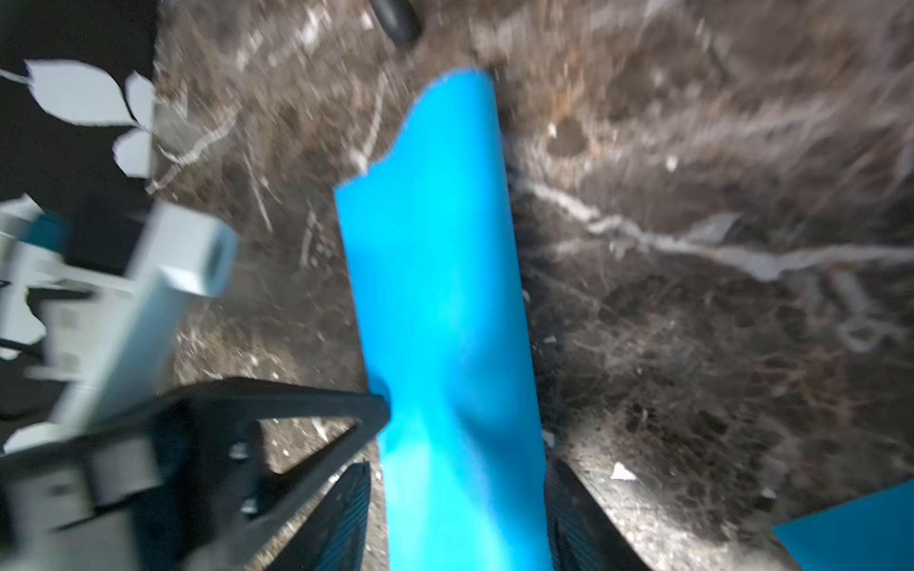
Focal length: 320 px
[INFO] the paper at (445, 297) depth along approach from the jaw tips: 0.058 m
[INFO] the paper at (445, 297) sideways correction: 0.004 m left
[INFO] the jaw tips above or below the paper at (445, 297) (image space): below
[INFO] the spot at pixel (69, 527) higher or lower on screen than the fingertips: lower
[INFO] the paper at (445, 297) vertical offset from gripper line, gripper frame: 0.025 m up
